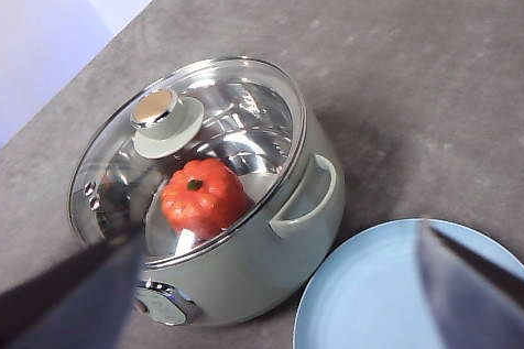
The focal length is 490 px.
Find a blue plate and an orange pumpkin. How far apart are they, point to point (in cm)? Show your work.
Blue plate: at (366, 331), depth ≈ 42.2 cm
Orange pumpkin: at (204, 199), depth ≈ 45.4 cm
Gap across the image ≈ 17.9 cm
Depth gap = 45.4 − 42.2 = 3.2 cm
Distance = √(gap across the image² + depth gap²) = √(17.9² + 3.2²) = 18.2 cm
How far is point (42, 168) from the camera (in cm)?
76.8
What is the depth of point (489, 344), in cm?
9.6
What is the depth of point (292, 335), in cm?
44.9
